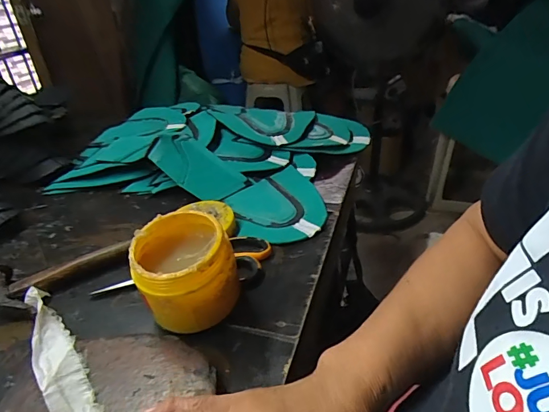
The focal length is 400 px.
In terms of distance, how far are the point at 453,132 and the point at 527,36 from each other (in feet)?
1.346

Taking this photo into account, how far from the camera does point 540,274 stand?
0.183m

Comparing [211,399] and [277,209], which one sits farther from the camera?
[277,209]

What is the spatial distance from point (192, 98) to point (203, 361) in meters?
1.999

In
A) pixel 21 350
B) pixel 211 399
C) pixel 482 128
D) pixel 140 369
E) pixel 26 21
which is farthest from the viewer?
pixel 482 128

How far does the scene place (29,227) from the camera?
58.1 centimetres

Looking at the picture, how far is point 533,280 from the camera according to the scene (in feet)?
0.609

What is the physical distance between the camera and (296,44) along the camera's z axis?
66.11 inches

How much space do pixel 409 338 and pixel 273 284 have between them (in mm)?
180

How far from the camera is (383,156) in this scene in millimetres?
1836

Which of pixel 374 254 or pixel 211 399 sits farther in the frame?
pixel 374 254

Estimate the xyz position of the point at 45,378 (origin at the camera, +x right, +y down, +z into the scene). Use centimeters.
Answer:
(-18.2, 13.7, 31.6)

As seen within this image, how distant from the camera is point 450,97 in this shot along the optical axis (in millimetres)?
1531

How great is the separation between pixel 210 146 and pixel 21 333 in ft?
1.236

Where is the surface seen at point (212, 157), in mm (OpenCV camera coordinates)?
(-99, -77, 640)

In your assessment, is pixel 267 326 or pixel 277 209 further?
pixel 277 209

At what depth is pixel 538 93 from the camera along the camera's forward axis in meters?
1.524

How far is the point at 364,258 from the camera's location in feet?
5.067

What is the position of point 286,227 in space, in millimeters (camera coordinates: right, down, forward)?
(15, 28, 522)

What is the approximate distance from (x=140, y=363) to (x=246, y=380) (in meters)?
0.092

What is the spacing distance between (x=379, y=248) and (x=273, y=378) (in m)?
1.308

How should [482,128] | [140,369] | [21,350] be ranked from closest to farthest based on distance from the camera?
[140,369] < [21,350] < [482,128]

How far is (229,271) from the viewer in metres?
0.372
